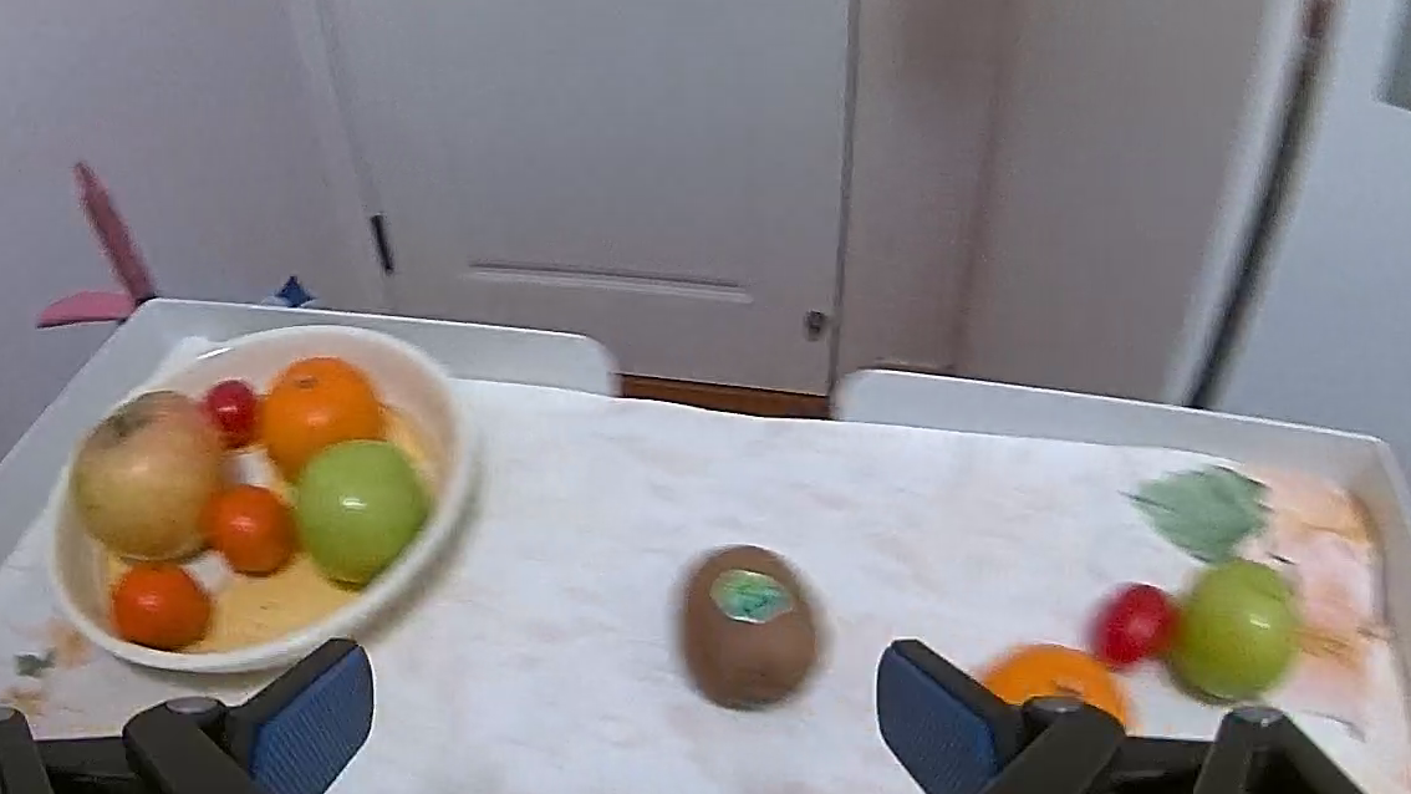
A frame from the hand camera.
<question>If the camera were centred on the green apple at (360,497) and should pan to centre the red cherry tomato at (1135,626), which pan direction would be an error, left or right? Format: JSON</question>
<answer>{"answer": "left"}</answer>
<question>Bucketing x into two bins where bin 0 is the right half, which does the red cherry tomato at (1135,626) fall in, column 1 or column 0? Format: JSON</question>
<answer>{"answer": "column 0"}</answer>
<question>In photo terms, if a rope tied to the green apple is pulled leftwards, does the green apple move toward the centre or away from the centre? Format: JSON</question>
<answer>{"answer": "away from the centre"}</answer>
